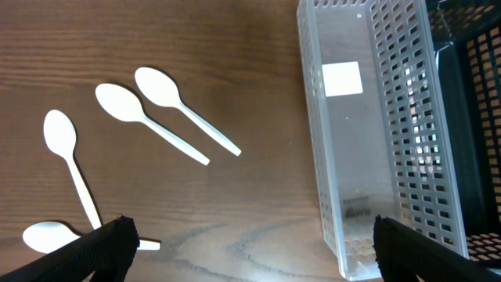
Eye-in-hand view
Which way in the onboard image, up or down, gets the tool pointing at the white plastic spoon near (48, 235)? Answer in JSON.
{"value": "down"}
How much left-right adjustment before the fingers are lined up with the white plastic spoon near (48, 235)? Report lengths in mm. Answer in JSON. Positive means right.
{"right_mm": -253}
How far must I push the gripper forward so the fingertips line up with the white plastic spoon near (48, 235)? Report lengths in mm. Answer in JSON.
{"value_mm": 157}
